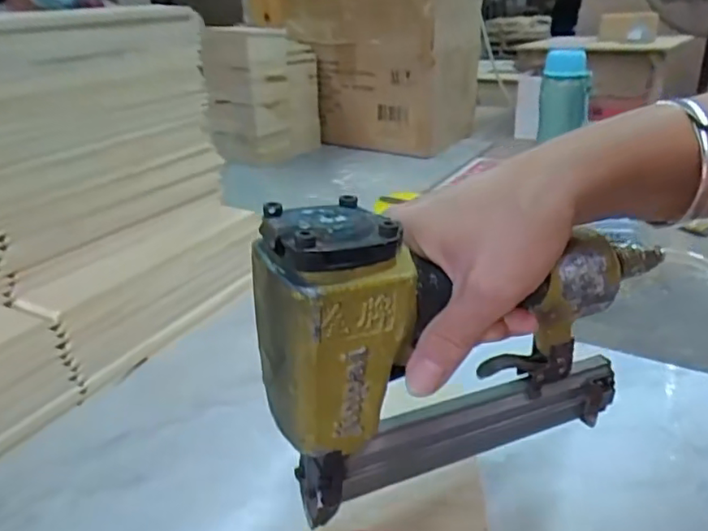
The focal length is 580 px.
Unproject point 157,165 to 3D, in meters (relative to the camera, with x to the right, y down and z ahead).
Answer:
(-0.210, -0.107, 0.615)

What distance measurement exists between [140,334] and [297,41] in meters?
0.884

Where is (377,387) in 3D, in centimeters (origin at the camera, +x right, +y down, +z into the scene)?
(1.0, 5.3, 24.9)

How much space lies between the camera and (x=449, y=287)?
0.267 m

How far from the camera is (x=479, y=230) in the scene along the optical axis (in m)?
0.251

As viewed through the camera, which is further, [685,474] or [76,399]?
[76,399]

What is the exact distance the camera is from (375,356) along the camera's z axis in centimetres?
24.2

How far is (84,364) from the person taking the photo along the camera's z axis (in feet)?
1.650

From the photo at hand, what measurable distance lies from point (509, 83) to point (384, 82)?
4.452 ft

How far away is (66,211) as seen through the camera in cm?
53.3

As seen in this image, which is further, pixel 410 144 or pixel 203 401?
pixel 410 144

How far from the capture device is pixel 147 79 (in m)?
0.578

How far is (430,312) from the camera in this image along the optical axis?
0.264m

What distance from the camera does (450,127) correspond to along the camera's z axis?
1365 millimetres

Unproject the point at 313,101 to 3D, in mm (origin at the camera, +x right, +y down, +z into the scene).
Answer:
(-89, -365, 1279)

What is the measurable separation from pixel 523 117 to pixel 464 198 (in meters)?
1.110

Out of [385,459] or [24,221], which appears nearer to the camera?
[385,459]

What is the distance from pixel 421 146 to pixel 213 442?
0.991 metres

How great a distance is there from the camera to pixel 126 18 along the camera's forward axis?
21.53 inches

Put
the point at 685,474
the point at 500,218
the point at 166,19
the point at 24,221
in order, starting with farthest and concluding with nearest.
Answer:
the point at 166,19 > the point at 24,221 > the point at 685,474 > the point at 500,218

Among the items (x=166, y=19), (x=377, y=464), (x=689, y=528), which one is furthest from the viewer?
(x=166, y=19)

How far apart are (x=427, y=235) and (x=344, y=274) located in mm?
61

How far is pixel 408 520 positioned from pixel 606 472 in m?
0.188
